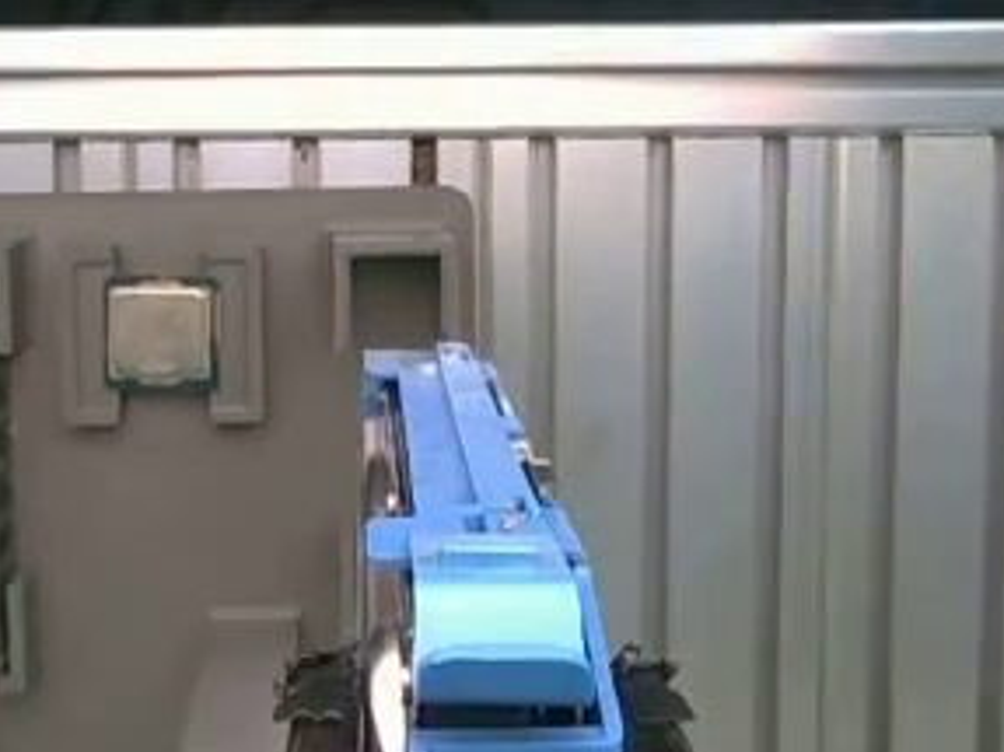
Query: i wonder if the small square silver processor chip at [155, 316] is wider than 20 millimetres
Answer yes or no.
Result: Yes.
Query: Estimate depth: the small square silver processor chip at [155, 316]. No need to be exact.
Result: 45 centimetres.
